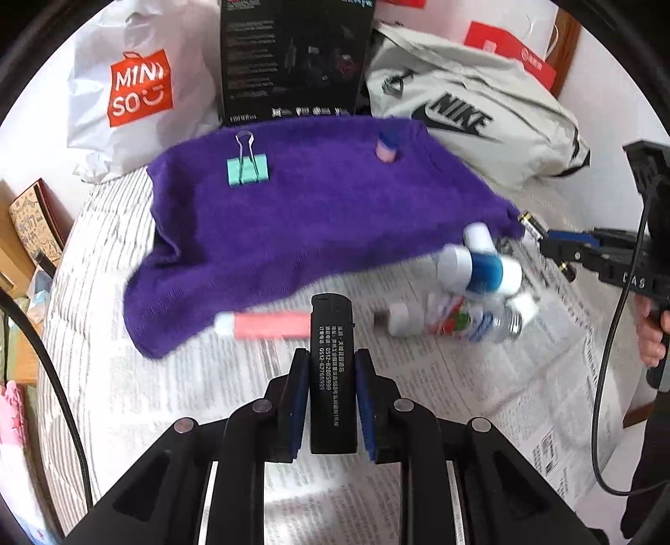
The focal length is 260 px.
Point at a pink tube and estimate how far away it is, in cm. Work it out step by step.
Position in the image: (268, 326)
Edge pixels: (261, 312), (262, 339)
Size in the image = √((262 - 261)² + (339 - 312)²) = 27 px
True size ≈ 1.7 cm
Depth = focal length × true size / size in the image = 260 × 1.7 / 27 = 16.4 cm
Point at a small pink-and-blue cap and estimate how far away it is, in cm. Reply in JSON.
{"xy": [390, 144], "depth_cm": 26.1}
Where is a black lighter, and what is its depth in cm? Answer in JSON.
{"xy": [331, 369], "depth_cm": 11.0}
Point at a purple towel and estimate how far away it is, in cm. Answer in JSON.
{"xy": [314, 218], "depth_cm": 22.1}
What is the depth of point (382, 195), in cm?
24.9
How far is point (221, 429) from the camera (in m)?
0.068
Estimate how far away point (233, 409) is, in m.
0.138
